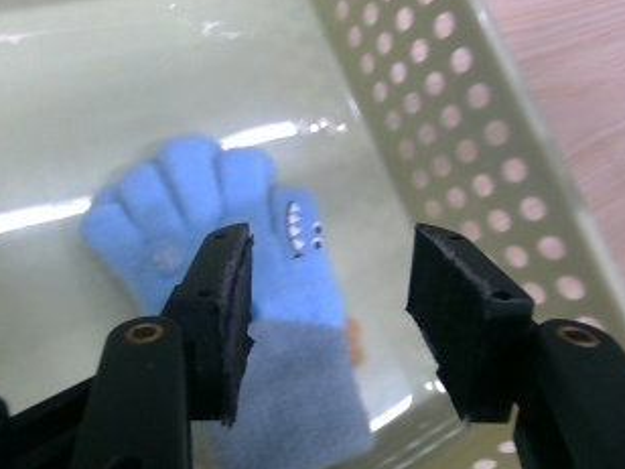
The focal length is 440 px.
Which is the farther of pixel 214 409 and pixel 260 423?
pixel 260 423

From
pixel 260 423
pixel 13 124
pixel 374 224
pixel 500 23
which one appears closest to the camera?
pixel 260 423

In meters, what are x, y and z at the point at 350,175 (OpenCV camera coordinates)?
(0.018, -0.029, 0.217)

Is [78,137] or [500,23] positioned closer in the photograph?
[78,137]

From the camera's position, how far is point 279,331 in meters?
0.163

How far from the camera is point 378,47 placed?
0.200 m

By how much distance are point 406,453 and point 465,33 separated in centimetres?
17.0

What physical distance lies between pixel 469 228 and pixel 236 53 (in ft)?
0.446

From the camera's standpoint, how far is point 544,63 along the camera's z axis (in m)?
0.283

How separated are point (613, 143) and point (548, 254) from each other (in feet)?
0.585

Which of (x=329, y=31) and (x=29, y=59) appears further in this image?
(x=329, y=31)

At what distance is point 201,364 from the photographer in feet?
0.250

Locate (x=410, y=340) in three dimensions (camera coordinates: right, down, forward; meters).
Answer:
(0.046, 0.049, 0.209)

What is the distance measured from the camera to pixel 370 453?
0.186 metres

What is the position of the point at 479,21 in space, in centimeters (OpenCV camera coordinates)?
(5.8, -7.4, 15.4)

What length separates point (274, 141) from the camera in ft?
0.684

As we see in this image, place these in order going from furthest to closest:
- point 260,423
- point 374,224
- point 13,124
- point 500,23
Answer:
point 500,23 → point 374,224 → point 13,124 → point 260,423

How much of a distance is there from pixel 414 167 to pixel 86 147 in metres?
0.144

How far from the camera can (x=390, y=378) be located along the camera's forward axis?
201 millimetres

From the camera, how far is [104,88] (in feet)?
0.617

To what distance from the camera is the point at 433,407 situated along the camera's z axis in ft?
0.670

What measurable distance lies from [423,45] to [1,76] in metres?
0.174

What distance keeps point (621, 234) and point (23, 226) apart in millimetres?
316
